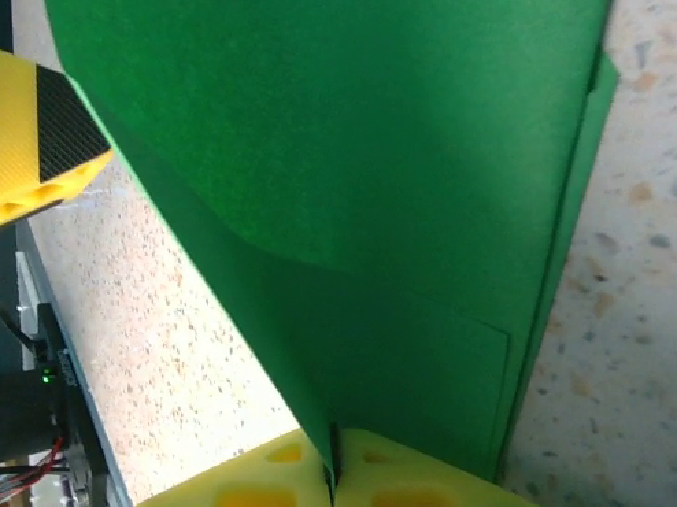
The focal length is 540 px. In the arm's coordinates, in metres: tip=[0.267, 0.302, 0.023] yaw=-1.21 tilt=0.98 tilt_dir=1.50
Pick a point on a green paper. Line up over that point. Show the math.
Green paper: pixel (366, 129)
Going straight down, the gripper lands at: (402, 432)
Error right in the picture ≈ 0.007 m (measured in the arm's xy plane; from this camera angle, the point appears left of the landing spot)
Error up in the picture ≈ 0.055 m
Picture right, in the arm's axes = (cos(yaw), sin(yaw)) = (cos(-1.21), sin(-1.21)) = (0.353, -0.936)
Picture up, in the arm's axes = (-sin(yaw), cos(yaw)) = (0.936, 0.353)
Move = error right * picture right + error up * picture up = 0.007 * (0.353, -0.936) + 0.055 * (0.936, 0.353) = (0.054, 0.013) m
Goal = tip + move = (0.267, 0.302) + (0.054, 0.013) = (0.321, 0.315) m
Length of the move = sqrt(0.054^2 + 0.013^2) = 0.056 m
Lined up to begin with (within 0.02 m)? 0.056 >= 0.02, so no
